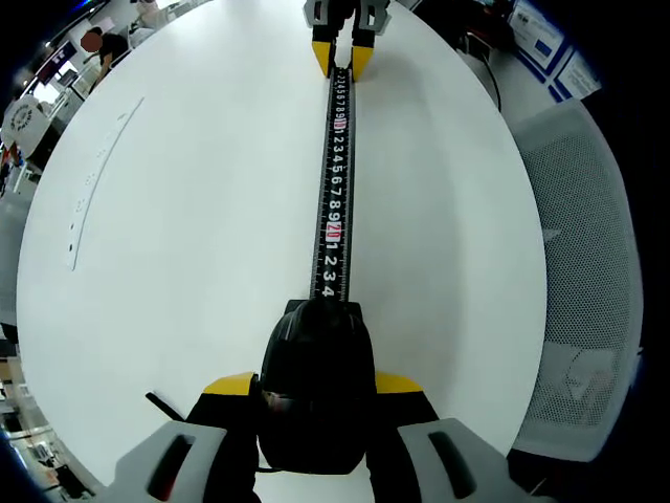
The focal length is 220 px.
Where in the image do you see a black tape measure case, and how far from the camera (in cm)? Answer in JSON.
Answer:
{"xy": [316, 377], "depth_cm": 7.4}

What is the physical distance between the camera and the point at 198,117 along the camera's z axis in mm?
185

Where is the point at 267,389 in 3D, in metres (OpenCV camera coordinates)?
(-0.021, 0.048, 0.075)

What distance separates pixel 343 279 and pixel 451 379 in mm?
124

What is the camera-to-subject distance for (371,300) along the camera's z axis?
0.497ft

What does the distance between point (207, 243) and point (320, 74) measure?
0.231 metres

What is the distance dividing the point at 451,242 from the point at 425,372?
0.344 feet

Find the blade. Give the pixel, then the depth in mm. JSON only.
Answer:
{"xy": [336, 179], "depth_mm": 149}

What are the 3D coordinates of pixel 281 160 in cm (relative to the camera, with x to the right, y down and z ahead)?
(-3.4, -8.9, 17.0)

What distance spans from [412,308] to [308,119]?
0.190 metres

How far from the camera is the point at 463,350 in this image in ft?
0.470

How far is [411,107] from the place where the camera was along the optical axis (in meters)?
0.181

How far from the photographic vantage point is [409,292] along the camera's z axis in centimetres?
15.2

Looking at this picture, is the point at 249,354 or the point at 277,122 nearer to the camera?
the point at 249,354

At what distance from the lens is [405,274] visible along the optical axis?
0.154m

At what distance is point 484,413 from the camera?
13.1 cm

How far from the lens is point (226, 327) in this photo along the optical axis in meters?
0.150

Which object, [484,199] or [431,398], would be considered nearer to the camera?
[431,398]
